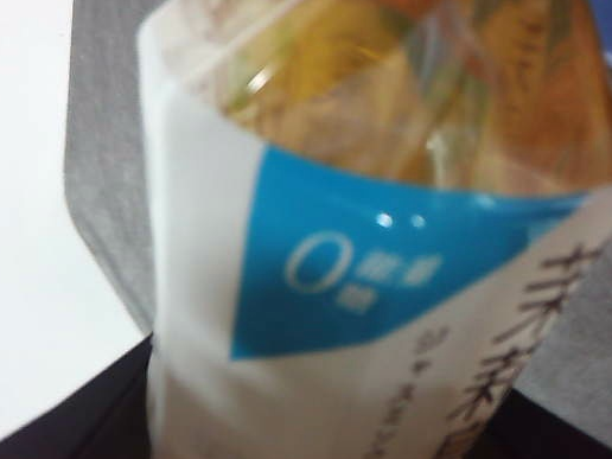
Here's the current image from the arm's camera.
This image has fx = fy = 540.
Work out how far point (382, 375) is from the camera's viewpoint. A rough figure will do. Use a full sentence.
Relative to the camera, point (382, 375) sits at a depth of 63 millimeters.

What is the distance between the camera and point (446, 306)? A rough figure will do. Use a full sentence.
The photo places point (446, 306) at a depth of 85 millimeters.

need distance point (565, 387) to point (601, 440)
A rough figure will do. Use a full sentence.
The 3D distance between point (565, 387) and point (601, 440) comes to 29 millimeters.

How far is point (601, 440) from me, looking through this camera? A rough figure will do. Use a full sentence.
From where the picture was taken, point (601, 440) is about 277 millimeters away.

